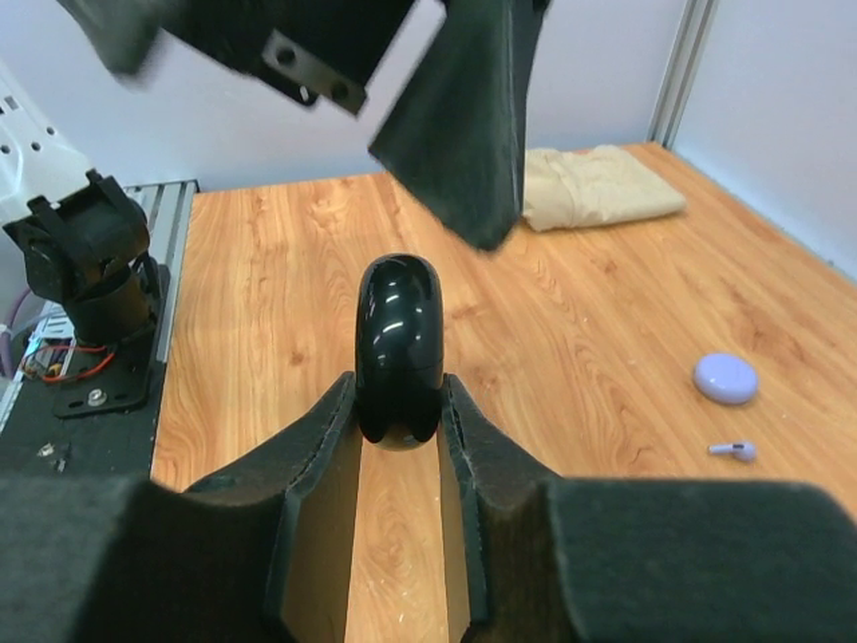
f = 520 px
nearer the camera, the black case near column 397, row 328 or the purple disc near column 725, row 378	The black case.
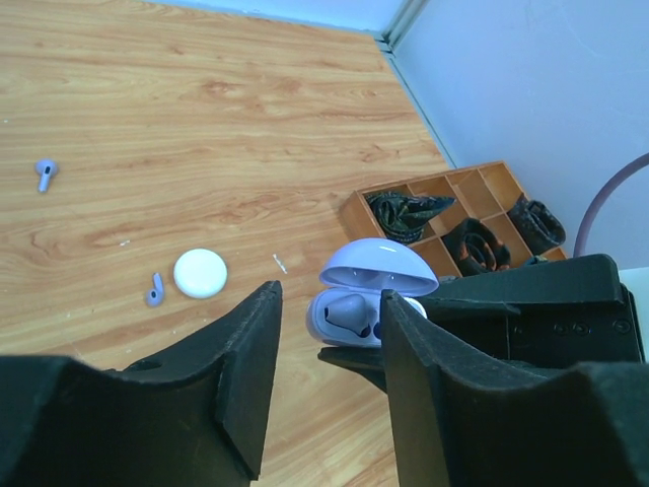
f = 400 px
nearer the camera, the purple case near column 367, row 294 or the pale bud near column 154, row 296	The purple case.
